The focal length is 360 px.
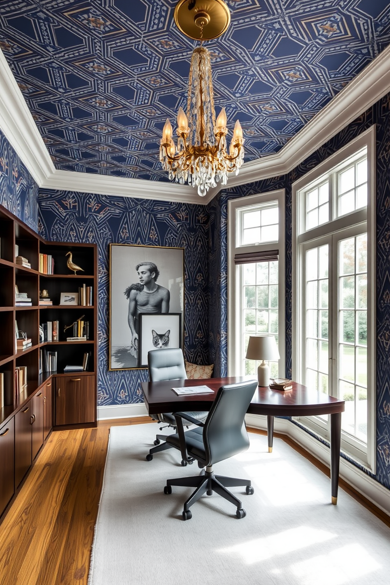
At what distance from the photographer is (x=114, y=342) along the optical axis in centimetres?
469

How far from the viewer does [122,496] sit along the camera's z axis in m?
2.72

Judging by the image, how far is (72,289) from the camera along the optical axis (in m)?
4.52

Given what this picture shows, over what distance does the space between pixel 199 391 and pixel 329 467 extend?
1348 millimetres

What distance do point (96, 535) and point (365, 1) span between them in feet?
11.2

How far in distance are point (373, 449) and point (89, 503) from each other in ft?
6.92

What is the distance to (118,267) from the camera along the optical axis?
4723 mm

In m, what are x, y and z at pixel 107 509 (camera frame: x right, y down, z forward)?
(-0.62, 1.53, 2.54)

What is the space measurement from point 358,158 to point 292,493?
270 centimetres

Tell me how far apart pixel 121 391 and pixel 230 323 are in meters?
1.69

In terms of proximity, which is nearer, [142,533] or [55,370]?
[142,533]

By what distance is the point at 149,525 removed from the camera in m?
2.36

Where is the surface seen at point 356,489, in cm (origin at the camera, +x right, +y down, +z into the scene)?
(125, 153, 277)

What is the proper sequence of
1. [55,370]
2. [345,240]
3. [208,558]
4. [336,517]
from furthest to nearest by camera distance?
[55,370] > [345,240] > [336,517] > [208,558]

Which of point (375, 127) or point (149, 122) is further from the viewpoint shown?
point (149, 122)

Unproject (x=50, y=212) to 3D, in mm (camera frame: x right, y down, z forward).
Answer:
(-1814, -1009, 4520)

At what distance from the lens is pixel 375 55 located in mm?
2318

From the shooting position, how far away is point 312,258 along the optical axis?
3.64 m

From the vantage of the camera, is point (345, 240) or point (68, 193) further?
point (68, 193)

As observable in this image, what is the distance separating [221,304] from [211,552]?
2758 mm

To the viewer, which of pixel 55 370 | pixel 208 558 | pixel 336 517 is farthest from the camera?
pixel 55 370

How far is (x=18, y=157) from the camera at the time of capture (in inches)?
137

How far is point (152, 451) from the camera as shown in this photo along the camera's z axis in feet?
11.0
